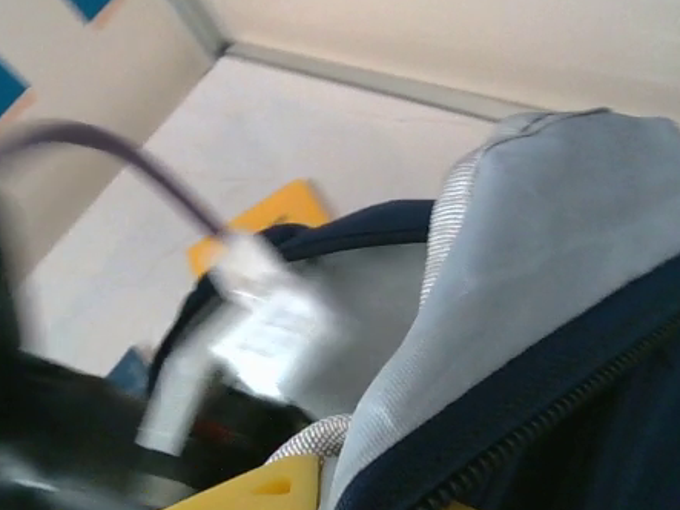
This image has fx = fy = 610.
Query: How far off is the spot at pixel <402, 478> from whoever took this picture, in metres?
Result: 0.066
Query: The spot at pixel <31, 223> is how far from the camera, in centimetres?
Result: 78.3
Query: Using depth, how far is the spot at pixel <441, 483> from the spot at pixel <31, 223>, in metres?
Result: 0.834
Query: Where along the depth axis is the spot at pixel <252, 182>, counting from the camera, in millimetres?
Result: 661
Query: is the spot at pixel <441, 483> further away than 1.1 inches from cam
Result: yes
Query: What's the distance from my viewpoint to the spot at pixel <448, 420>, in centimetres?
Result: 7.2
